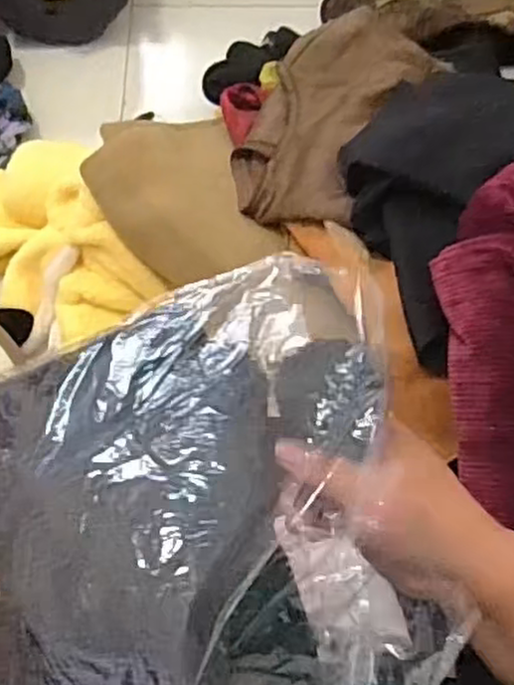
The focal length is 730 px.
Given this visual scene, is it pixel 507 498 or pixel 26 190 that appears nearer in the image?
pixel 507 498

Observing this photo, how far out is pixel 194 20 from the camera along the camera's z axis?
120.2cm

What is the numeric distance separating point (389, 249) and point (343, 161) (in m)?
0.112

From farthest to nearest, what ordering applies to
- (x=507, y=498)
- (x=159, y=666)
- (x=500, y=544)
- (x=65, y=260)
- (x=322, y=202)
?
1. (x=65, y=260)
2. (x=322, y=202)
3. (x=507, y=498)
4. (x=500, y=544)
5. (x=159, y=666)

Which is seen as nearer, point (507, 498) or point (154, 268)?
point (507, 498)

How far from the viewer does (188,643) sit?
0.303 metres

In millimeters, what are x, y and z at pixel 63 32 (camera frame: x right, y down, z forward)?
(-288, -459, 1083)

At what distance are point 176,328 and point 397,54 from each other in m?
0.554

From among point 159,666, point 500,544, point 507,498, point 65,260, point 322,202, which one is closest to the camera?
point 159,666

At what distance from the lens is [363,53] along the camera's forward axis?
2.660 ft

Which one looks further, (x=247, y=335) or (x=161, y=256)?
(x=161, y=256)

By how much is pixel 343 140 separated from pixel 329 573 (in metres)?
0.512

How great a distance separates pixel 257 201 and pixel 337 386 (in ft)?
1.389

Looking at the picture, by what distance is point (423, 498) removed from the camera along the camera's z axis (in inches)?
15.05

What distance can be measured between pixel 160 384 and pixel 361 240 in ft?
1.254

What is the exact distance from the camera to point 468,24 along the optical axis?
1020 mm

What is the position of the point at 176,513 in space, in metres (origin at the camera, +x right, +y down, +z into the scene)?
(-0.037, 0.079, 0.331)

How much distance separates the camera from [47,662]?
325mm

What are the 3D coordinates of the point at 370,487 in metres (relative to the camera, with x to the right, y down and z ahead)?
(0.060, 0.077, 0.391)

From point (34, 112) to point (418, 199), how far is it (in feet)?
2.022

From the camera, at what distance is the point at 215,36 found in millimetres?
1205

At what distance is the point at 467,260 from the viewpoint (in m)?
0.618

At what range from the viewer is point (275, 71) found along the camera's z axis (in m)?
0.881
